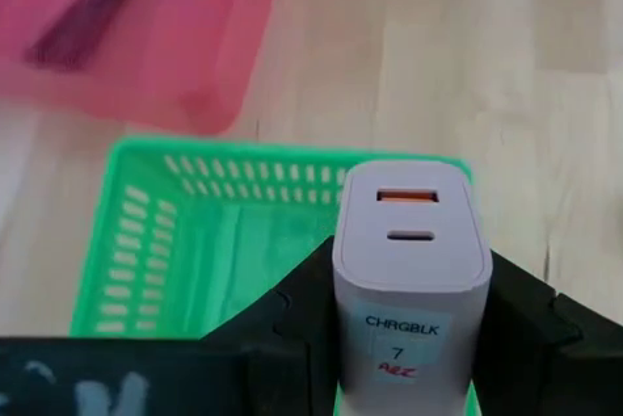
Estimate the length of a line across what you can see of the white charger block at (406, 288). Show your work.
Real size ≈ 2.5 cm
Endpoints: (335, 288), (488, 288)
Size in the image = 488 - 335 = 153 px
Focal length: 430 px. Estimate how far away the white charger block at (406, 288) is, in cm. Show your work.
Depth = focal length · real size / size in the image = 430 · 2.5 / 153 = 7.0 cm
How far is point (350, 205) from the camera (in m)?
0.08
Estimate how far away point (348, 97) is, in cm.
25.0
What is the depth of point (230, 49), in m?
0.25
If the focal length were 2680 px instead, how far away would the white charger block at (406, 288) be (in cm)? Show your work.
Depth = focal length · real size / size in the image = 2680 · 2.5 / 153 = 43.8 cm
